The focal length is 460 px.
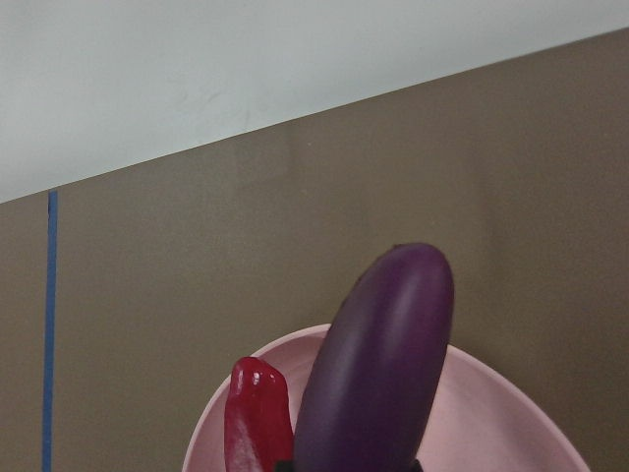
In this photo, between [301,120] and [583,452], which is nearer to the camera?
[583,452]

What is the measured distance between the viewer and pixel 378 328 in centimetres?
12.5

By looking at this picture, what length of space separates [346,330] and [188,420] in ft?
0.629

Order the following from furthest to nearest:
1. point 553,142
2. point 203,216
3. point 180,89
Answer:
point 180,89
point 203,216
point 553,142

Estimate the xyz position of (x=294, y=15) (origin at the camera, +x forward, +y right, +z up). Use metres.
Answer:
(0.407, -0.018, 0.199)

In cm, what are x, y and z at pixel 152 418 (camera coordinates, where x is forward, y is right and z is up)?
(29.1, -10.3, -11.5)

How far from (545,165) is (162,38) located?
1.362 ft

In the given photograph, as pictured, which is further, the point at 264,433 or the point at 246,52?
the point at 246,52

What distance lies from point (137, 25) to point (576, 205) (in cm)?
48.1

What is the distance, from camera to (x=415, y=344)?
123mm

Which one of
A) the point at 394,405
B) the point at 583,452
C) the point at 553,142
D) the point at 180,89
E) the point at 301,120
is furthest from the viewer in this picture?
the point at 180,89

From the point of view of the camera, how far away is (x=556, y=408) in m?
0.196

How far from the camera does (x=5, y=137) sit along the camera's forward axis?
57.8 centimetres

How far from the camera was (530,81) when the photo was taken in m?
0.219

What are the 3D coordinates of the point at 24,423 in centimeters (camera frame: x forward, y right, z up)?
(34.5, -22.1, -14.1)

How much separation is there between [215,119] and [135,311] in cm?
20.3

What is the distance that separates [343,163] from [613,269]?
0.457ft

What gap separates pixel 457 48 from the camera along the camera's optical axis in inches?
13.26

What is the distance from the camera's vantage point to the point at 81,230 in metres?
0.345

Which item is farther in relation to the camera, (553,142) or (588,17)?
(588,17)

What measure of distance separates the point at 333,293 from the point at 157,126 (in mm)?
308

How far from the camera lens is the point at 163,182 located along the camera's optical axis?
12.36 inches

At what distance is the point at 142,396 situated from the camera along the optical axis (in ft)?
0.975
